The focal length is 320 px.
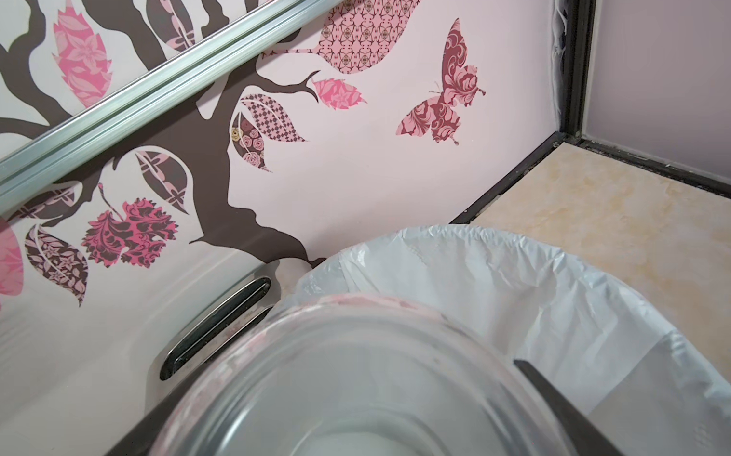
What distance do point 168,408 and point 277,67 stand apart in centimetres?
35.3

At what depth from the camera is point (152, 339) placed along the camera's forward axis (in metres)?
0.412

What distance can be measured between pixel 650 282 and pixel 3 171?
2.297ft

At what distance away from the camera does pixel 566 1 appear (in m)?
0.537

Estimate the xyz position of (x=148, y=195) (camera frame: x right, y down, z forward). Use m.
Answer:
(-0.235, -0.034, 0.339)

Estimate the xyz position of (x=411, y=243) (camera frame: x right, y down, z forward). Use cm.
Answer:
(3.5, 1.0, 24.8)

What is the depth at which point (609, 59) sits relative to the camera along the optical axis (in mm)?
563

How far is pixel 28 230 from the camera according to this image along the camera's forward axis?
294 mm

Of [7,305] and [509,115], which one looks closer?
[7,305]

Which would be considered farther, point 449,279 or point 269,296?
point 269,296

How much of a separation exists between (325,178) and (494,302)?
11.46 inches

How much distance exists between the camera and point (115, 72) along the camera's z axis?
275 millimetres

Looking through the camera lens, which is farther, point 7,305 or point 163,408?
point 7,305

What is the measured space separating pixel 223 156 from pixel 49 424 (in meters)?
0.361

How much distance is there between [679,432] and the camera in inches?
6.12

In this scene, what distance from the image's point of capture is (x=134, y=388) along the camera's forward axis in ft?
1.401

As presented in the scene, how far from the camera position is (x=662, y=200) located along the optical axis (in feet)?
1.641
